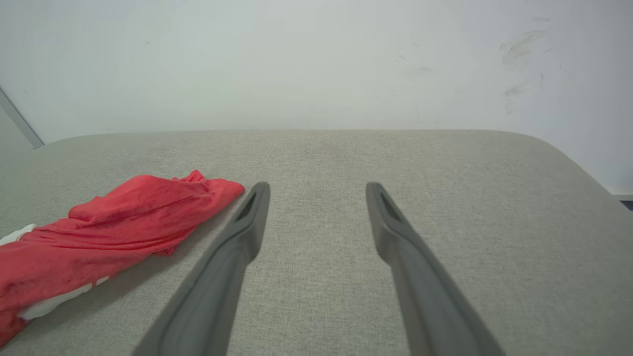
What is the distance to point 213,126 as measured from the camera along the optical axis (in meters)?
0.677

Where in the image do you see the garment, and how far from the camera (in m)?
(113, 232), 0.206 m

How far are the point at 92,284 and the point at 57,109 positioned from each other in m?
0.824

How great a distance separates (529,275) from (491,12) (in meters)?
0.493

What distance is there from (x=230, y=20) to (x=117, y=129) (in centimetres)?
51.2

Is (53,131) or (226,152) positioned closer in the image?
(226,152)

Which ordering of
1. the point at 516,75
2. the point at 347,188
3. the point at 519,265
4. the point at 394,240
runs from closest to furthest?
the point at 394,240 → the point at 519,265 → the point at 347,188 → the point at 516,75

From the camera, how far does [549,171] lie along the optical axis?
326mm

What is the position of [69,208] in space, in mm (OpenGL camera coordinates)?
(-335, -47, -313)

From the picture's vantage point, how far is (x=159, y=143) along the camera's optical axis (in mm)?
465

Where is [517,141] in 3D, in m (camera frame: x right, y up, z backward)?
(0.344, 0.055, -0.403)

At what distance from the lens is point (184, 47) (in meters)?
0.559

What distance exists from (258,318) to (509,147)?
43.6cm

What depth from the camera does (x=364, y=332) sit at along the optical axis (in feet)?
0.607

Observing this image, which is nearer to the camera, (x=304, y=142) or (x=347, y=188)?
(x=347, y=188)

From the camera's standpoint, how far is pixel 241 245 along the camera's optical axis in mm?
78

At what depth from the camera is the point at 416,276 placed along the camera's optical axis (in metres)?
0.067

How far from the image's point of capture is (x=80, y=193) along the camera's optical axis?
0.339 metres
